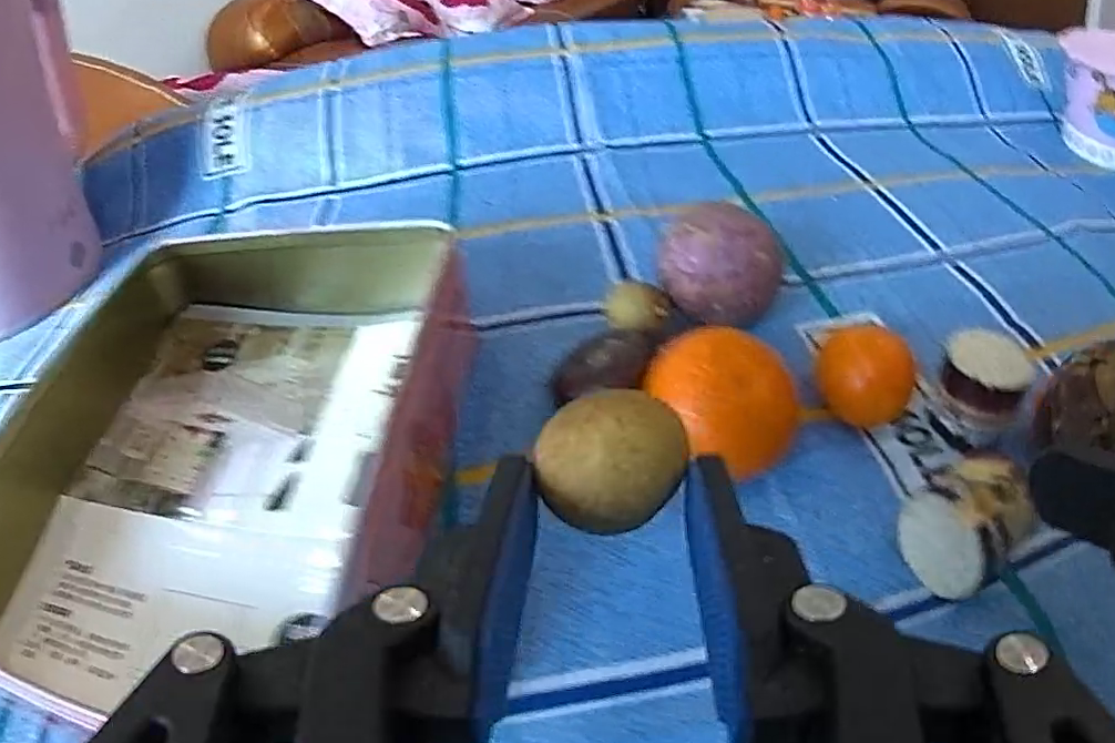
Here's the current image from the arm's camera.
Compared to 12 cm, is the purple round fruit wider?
Nope.
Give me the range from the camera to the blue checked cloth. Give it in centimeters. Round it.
41 cm.
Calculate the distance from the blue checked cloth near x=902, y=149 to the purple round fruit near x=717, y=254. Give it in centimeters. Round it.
24 cm.
